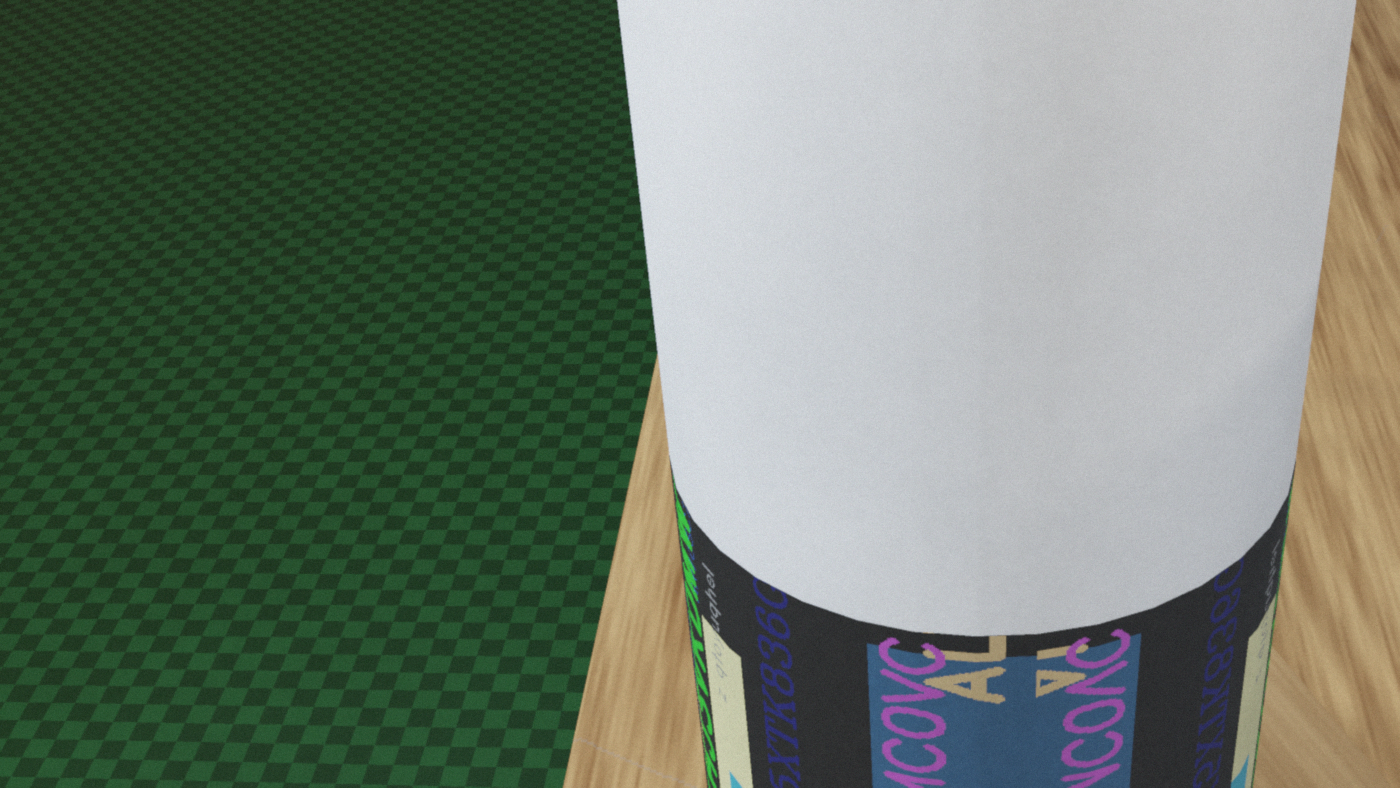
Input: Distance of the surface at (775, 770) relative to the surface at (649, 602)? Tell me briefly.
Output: Looks like 21.3 centimetres.
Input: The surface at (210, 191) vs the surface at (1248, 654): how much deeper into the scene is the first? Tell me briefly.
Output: Looks like 209.1 centimetres.
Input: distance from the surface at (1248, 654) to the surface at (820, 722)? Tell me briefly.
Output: ~6.0 centimetres
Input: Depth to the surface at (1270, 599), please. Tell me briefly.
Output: 25.1 centimetres from the camera.
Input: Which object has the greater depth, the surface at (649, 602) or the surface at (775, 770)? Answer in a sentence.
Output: The surface at (649, 602) is farther.
